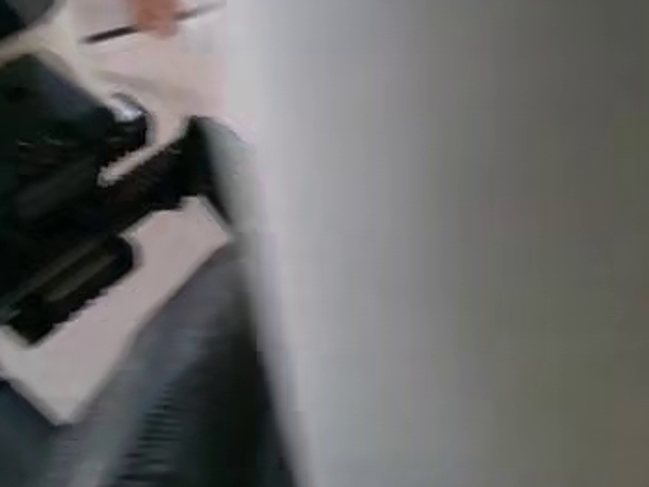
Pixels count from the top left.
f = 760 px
From where the picture was taken, pixel [30, 292] is about 6 inches away.
Measured in 3D, the distance from pixel [488, 331] to pixel [222, 380] is 1 inch.
Looking through the camera, the leg @ [523, 131] is about 2 inches away.
From the lens, pixel [424, 73] is about 2 inches away.
Looking through the camera, pixel [527, 201] is about 2 inches away.
In this image, the depth of pixel [581, 236] is roughly 2 inches.
